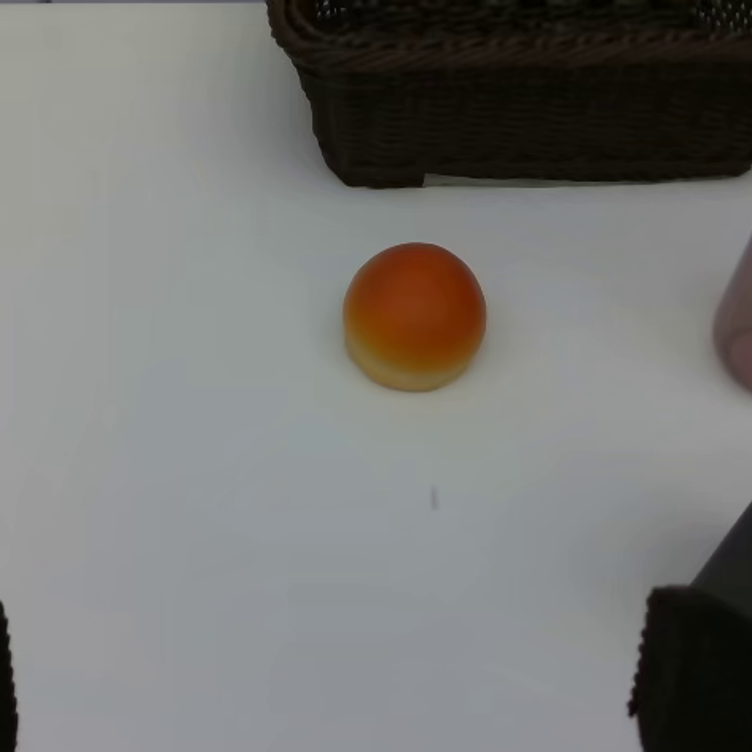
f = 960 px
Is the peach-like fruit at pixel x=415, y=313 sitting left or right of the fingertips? Easy: right.
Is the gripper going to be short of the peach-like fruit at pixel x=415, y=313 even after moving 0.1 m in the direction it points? Yes.
